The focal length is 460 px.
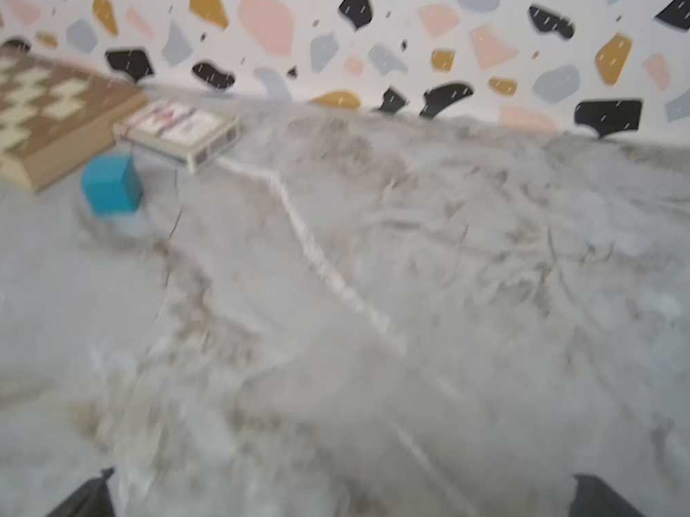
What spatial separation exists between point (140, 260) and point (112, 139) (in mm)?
148

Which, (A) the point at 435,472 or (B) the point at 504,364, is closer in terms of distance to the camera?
(A) the point at 435,472

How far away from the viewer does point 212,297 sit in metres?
0.279

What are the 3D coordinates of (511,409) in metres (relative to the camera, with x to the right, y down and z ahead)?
(0.082, 0.069, 0.230)

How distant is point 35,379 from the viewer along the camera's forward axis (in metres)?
0.242

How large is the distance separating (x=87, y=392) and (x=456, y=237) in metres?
0.234

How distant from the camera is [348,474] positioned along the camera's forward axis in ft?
0.690

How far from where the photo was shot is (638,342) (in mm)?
256

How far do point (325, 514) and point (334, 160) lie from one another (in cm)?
25.3

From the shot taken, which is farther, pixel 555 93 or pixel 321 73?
pixel 321 73

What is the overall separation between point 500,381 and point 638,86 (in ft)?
1.036

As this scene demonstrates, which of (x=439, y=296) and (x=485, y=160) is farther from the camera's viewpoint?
(x=485, y=160)

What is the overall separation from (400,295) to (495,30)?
0.263 meters

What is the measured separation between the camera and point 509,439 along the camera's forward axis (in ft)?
0.723

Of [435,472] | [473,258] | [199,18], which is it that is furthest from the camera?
[199,18]

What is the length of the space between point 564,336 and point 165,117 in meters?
0.340

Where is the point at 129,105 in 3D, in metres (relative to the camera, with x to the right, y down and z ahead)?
(-0.187, -0.124, 0.395)

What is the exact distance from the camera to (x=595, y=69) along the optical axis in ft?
1.323

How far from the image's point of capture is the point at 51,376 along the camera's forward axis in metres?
0.244

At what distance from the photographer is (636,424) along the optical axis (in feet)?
0.738

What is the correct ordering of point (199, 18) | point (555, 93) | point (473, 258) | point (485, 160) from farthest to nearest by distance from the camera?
point (199, 18), point (555, 93), point (485, 160), point (473, 258)

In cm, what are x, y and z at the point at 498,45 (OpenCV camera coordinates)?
(13.9, -18.0, 40.9)

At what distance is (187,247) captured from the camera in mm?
310
